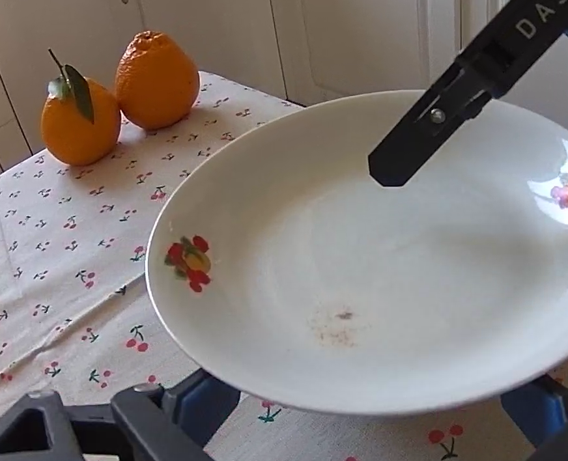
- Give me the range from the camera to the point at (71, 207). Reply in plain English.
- That's 14.8 inches.
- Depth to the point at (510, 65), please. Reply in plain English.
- About 5.0 inches from the camera.
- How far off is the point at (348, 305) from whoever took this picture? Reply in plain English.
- Around 6.7 inches.
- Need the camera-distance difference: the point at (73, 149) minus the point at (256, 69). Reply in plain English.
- Approximately -38.0 inches.
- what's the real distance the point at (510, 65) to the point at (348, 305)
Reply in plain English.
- 3.8 inches
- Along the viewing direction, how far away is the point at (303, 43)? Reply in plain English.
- Roughly 50.0 inches.
